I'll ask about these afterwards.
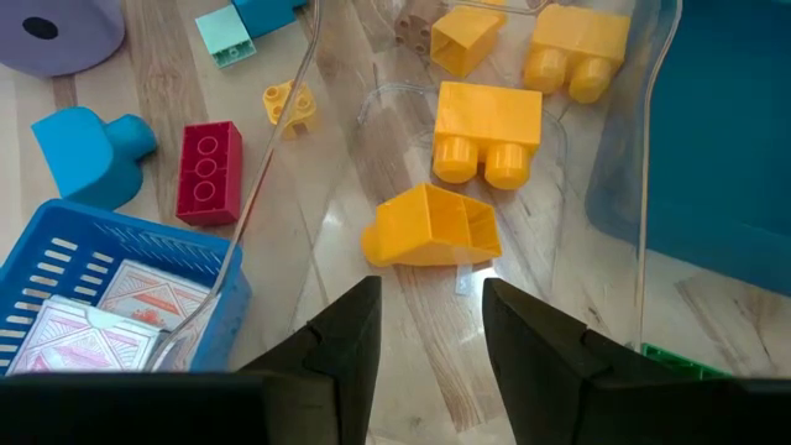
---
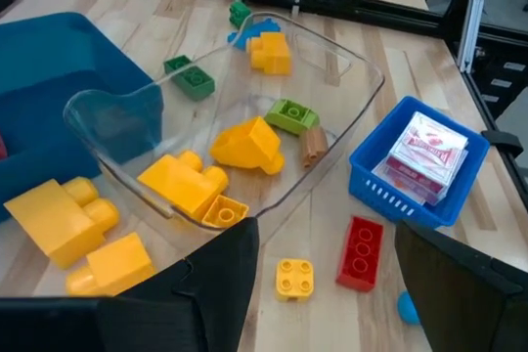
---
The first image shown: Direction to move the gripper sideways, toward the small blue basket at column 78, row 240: left.
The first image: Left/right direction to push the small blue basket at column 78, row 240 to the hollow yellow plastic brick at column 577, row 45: right.
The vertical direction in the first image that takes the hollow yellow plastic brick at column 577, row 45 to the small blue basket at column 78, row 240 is down.
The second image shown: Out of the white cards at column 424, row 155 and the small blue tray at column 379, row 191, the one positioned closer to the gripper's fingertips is the small blue tray.
